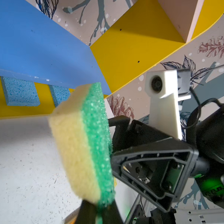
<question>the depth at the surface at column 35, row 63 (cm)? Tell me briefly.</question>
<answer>The camera is separated from the surface at column 35, row 63 by 19.5cm.</answer>
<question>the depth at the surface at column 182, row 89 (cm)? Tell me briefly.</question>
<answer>The camera is separated from the surface at column 182, row 89 by 16.9cm.</answer>
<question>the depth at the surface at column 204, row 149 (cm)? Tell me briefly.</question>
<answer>The camera is separated from the surface at column 204, row 149 by 19.6cm.</answer>
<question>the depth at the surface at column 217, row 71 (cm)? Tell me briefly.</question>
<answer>The camera is separated from the surface at column 217, row 71 by 63.0cm.</answer>
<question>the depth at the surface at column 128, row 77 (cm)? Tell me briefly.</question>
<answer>The camera is separated from the surface at column 128, row 77 by 43.0cm.</answer>
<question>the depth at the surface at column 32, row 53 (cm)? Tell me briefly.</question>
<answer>The camera is separated from the surface at column 32, row 53 by 19.6cm.</answer>
